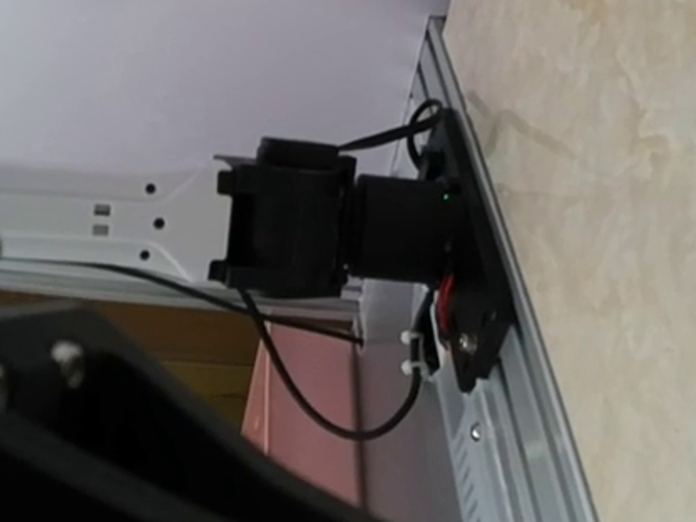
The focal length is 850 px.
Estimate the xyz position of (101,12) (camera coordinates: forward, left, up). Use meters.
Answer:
(0.615, 0.187, 0.186)

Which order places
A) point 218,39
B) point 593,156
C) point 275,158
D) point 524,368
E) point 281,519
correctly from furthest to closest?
1. point 218,39
2. point 275,158
3. point 524,368
4. point 593,156
5. point 281,519

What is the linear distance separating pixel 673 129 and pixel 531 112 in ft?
0.469

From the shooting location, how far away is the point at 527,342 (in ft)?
1.312

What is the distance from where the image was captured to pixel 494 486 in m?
0.418

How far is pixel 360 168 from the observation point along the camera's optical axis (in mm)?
722

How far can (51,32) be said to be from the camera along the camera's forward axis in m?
0.622

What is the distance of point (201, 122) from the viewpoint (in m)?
0.690

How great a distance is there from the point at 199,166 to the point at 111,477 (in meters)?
0.363

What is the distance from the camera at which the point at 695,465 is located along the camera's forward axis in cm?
25.2

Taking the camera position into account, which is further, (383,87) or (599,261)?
(383,87)

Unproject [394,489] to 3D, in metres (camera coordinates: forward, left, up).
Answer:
(0.604, -0.033, -0.164)

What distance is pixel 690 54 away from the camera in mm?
272

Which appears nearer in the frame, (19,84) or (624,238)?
(624,238)

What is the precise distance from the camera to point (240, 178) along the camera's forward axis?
43.8 cm

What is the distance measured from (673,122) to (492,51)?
0.732 feet

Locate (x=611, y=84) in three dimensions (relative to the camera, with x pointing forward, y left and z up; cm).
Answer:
(33.2, -10.7, 7.1)

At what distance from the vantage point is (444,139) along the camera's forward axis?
1.738ft

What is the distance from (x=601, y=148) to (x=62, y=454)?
0.963 feet

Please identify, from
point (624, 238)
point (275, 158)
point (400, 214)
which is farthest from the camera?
point (400, 214)

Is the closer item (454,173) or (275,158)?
(275,158)

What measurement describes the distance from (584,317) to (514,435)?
0.087m

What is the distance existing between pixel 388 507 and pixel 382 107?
31.5cm
